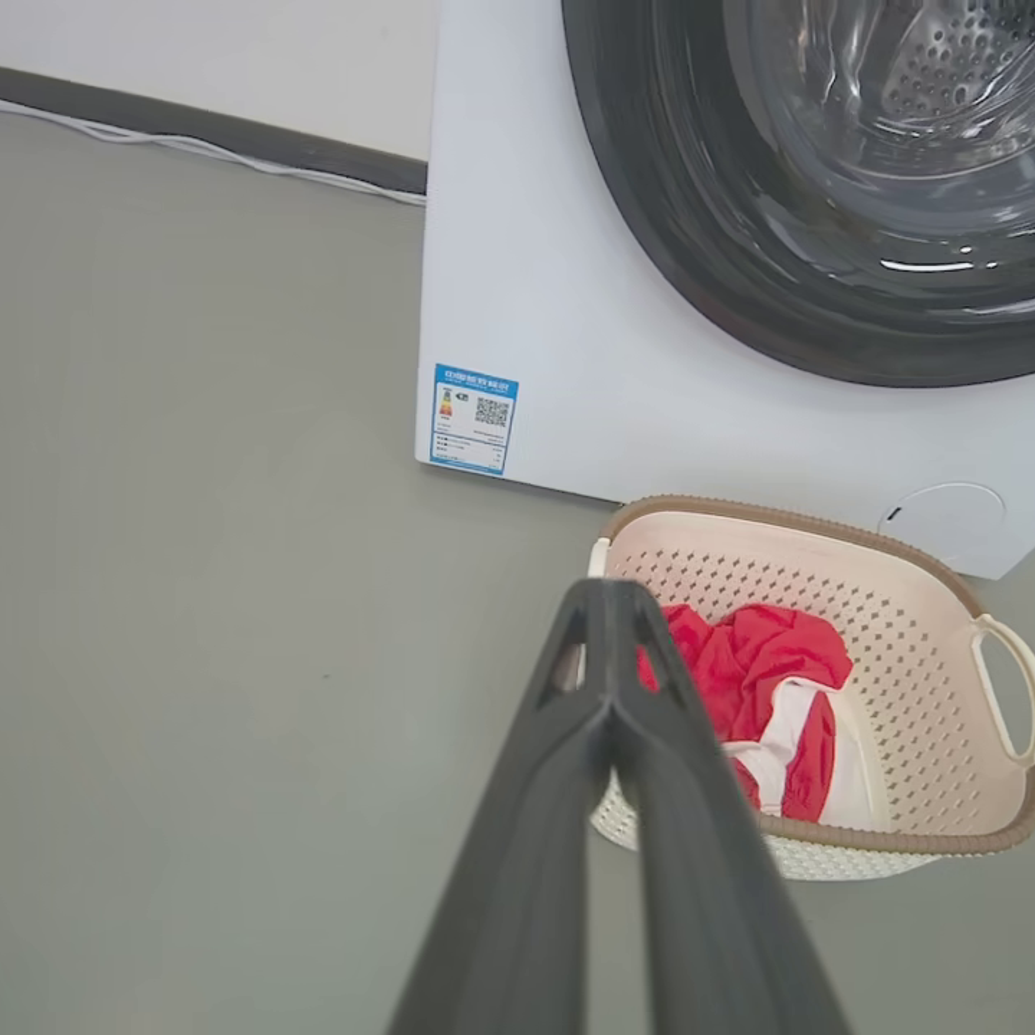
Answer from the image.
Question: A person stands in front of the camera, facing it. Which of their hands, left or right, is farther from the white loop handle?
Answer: Right.

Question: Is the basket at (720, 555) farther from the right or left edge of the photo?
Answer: Left.

